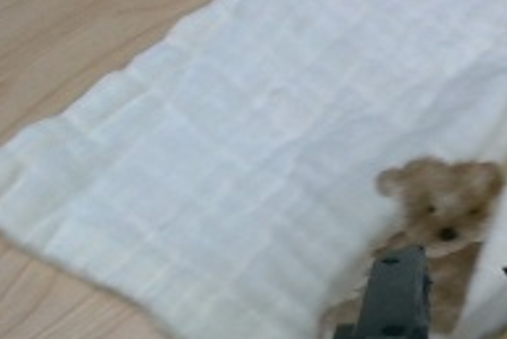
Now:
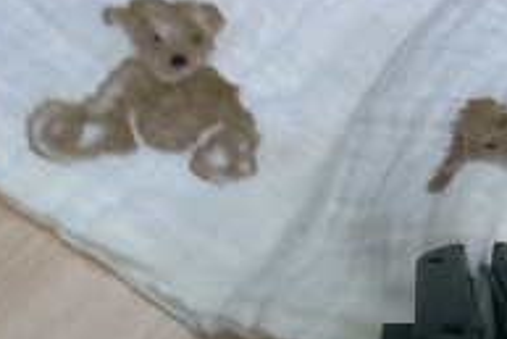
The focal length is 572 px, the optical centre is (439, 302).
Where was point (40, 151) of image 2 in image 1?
out of view
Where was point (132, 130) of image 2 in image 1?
out of view
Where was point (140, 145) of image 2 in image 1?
out of view
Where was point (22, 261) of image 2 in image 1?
out of view
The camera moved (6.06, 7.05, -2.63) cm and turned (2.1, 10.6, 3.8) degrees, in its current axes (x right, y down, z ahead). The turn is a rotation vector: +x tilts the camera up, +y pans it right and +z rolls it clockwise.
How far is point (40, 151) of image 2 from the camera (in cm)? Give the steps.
Match in image 1: out of view, so can't triangulate
Estimated depth ≈ 16.4 cm
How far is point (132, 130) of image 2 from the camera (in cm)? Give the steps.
Match in image 1: out of view, so can't triangulate
Estimated depth ≈ 17.3 cm
